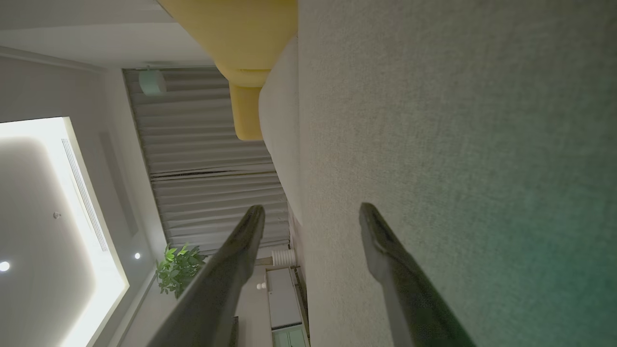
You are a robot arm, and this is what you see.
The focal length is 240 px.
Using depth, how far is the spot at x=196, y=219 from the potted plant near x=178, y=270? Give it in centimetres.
98 centimetres
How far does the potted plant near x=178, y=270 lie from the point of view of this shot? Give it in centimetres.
315 centimetres
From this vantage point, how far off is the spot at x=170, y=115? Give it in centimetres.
335 centimetres
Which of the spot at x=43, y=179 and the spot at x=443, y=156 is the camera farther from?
the spot at x=43, y=179
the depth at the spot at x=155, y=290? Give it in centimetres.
340 centimetres
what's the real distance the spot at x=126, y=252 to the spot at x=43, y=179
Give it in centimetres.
158 centimetres
